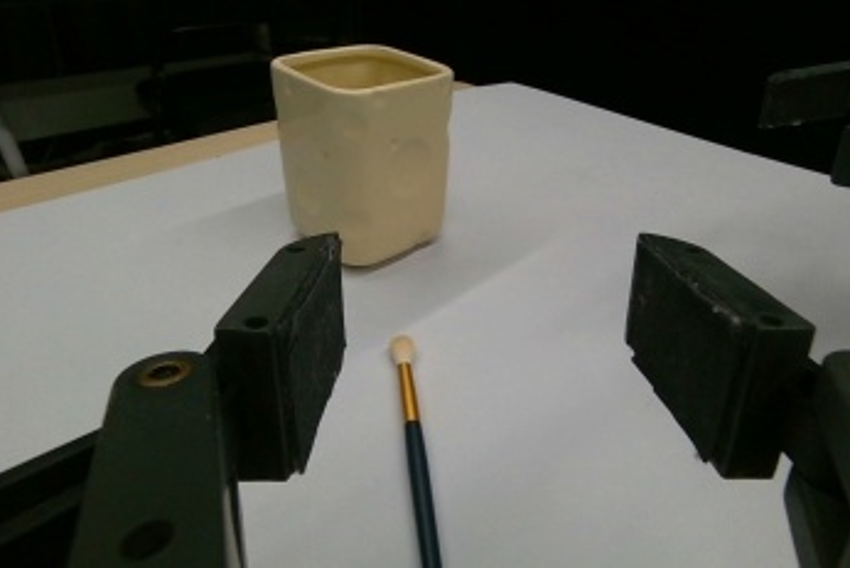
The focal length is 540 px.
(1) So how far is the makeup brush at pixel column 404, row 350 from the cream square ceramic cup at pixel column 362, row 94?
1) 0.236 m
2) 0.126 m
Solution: 2
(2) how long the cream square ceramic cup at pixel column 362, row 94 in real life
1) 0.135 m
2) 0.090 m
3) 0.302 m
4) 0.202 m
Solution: 1
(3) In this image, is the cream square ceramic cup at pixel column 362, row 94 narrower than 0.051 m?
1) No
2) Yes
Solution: 1
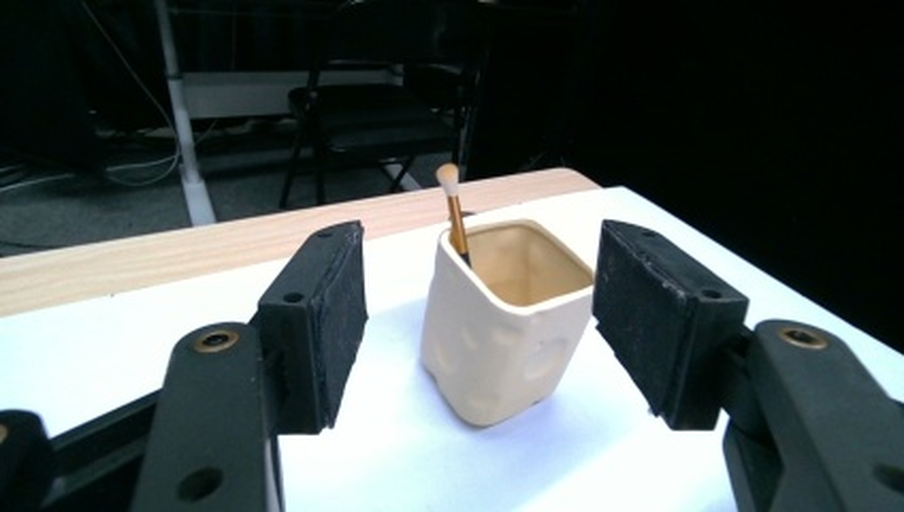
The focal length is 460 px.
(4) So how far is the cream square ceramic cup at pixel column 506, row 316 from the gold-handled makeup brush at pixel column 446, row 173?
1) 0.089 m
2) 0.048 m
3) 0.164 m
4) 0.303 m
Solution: 1
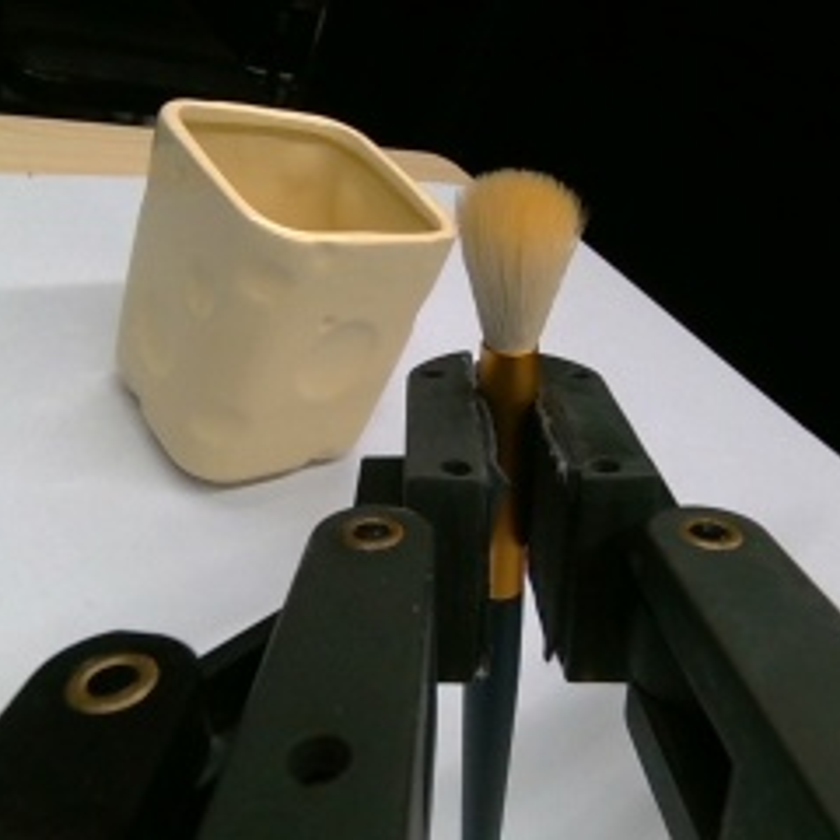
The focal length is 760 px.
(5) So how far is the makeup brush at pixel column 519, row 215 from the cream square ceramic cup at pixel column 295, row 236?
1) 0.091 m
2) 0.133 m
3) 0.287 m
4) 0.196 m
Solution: 2
